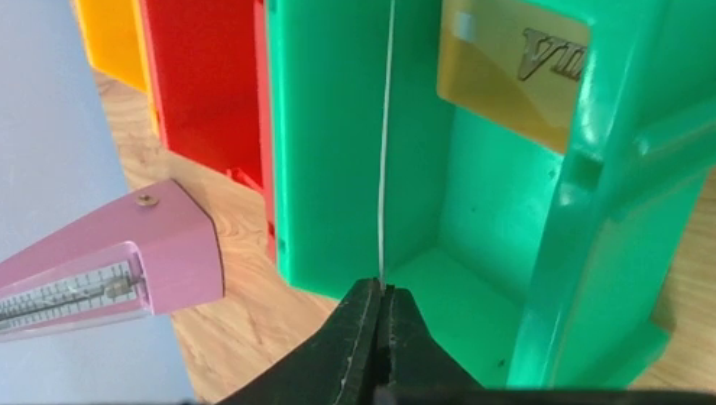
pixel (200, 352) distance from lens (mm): 759
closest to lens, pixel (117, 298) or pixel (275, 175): pixel (275, 175)
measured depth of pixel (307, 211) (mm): 223
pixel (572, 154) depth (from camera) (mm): 112
